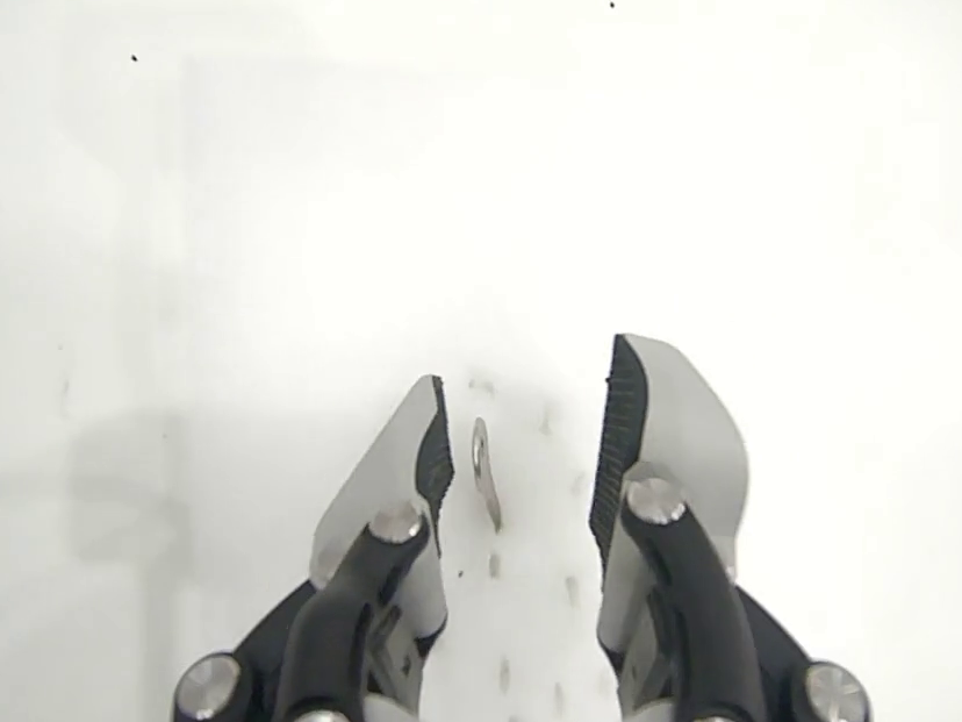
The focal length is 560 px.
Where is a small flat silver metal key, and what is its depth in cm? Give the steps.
Position in the image: (486, 473)
Edges: (474, 420), (494, 531)
Size in the image = sqrt((494 - 474)^2 + (531 - 420)^2) = 113 px
Real size ≈ 3.1 cm
Depth = focal length * real size / size in the image = 560 * 3.1 / 113 = 15.4 cm
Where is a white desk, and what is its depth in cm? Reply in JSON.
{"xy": [796, 142], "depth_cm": 19.9}
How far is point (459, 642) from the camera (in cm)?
14.9
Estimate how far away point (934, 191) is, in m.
0.217
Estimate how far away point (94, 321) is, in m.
0.136
